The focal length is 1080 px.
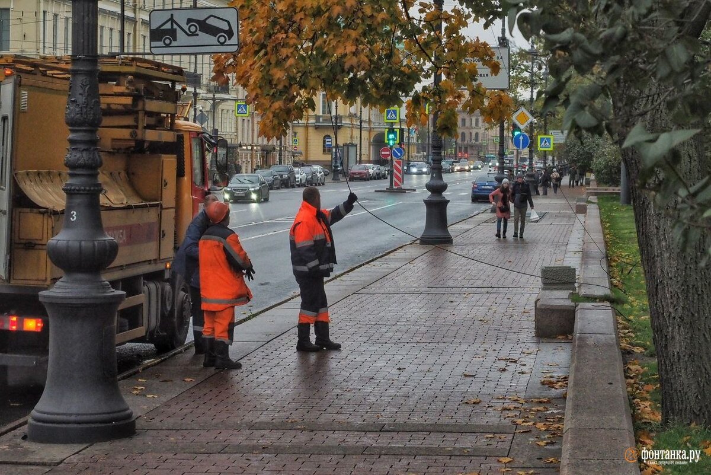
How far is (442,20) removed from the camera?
38.3ft

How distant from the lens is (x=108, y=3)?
2527 inches

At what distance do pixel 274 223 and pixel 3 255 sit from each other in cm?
2516

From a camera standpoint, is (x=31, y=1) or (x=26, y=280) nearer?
(x=26, y=280)

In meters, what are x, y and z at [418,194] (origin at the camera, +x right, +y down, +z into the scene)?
(3.48, -2.38, 60.06)

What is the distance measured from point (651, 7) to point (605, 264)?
46.6 feet

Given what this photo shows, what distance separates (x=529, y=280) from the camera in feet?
59.3

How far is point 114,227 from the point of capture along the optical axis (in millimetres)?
9891

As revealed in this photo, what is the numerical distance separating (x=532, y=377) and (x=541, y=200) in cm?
4580

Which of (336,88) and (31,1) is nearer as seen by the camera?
(336,88)

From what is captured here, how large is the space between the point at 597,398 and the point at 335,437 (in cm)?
179

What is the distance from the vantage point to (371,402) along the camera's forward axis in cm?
850

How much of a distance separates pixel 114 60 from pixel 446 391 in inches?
183

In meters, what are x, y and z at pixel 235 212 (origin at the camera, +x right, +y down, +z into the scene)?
(-4.54, -0.94, 40.84)

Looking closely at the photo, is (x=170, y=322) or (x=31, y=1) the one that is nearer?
(x=170, y=322)

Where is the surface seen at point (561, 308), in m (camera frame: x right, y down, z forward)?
(2.21, 0.76, 11.59)

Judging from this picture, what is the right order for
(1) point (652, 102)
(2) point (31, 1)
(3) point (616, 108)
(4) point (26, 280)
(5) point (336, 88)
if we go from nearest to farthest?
1. (3) point (616, 108)
2. (1) point (652, 102)
3. (4) point (26, 280)
4. (5) point (336, 88)
5. (2) point (31, 1)

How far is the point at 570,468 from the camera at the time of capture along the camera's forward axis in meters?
5.58

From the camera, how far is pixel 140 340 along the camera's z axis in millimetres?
11219

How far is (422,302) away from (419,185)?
6181cm

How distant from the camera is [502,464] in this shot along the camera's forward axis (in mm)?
6605

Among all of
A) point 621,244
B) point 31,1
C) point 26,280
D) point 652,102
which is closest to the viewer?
point 652,102

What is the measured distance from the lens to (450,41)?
11766mm
